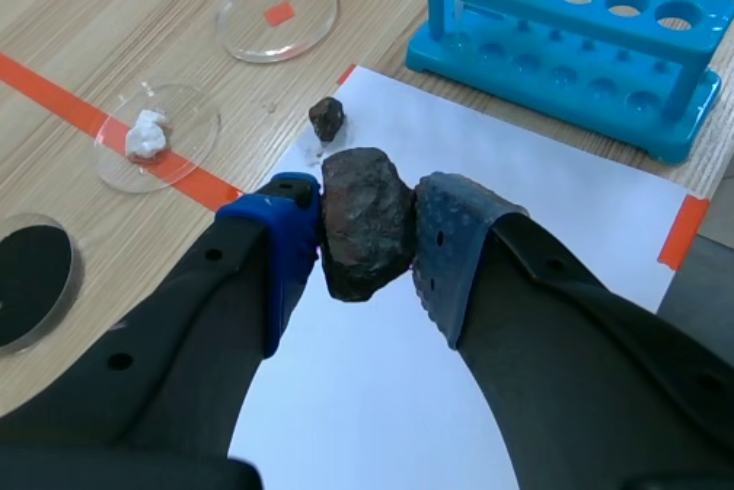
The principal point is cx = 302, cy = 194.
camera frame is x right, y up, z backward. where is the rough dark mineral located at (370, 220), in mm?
(16, -6, -133)
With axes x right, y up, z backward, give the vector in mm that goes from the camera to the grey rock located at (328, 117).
(15, 46, -341)
